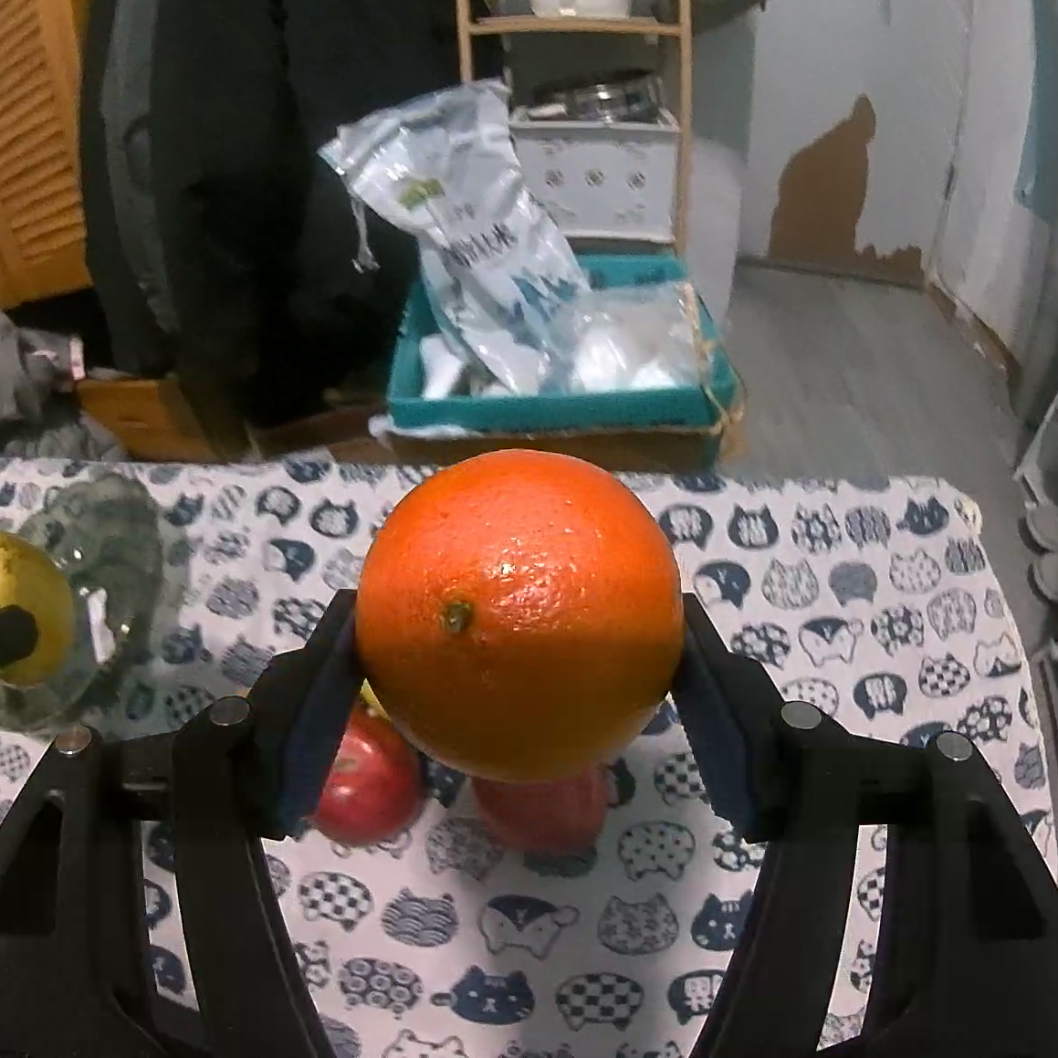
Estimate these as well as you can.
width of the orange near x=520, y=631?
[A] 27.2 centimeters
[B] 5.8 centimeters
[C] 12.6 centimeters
B
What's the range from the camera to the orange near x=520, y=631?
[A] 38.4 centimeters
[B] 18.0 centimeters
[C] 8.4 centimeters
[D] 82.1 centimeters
C
